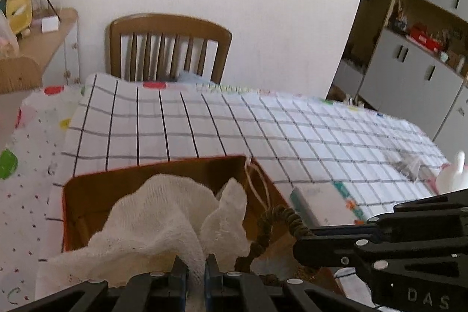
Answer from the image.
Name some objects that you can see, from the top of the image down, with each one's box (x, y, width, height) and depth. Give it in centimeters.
wooden chair: [109, 13, 123, 71]; 88.4 cm
white box: [41, 16, 18, 17]; 63.7 cm
white cabinet: [42, 22, 38, 64]; 66.4 cm
brown box: [63, 156, 279, 138]; 24.2 cm
white box: [290, 182, 75, 46]; 29.9 cm

